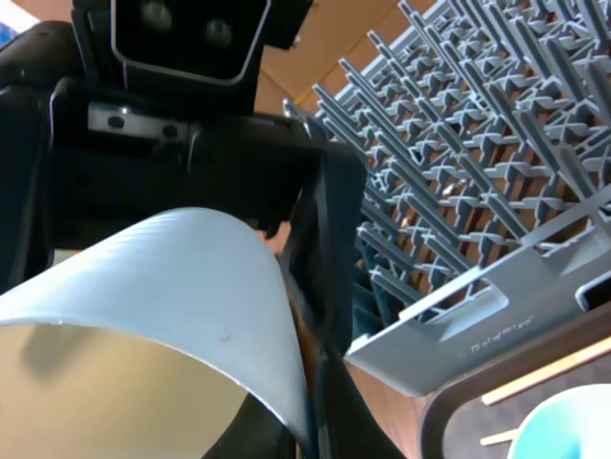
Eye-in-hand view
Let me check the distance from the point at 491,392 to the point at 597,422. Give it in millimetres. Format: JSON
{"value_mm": 79}

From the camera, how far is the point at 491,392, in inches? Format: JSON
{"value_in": 12.4}

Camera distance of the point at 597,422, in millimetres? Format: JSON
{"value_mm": 244}

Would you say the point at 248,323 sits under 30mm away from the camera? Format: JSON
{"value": false}

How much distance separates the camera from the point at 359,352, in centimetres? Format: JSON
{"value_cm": 30.8}

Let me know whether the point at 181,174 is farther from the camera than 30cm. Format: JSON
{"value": false}

